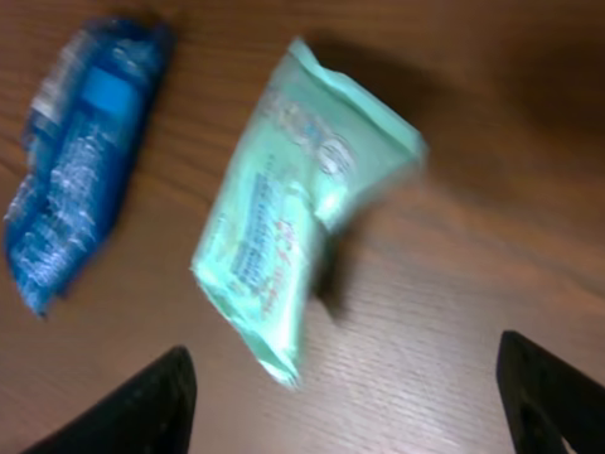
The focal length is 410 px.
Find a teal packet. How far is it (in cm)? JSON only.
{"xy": [327, 144], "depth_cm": 14.8}
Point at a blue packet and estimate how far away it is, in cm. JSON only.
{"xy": [93, 98], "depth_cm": 20.3}
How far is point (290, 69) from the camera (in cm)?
16.6
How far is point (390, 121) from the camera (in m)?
0.145
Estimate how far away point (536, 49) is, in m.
0.158
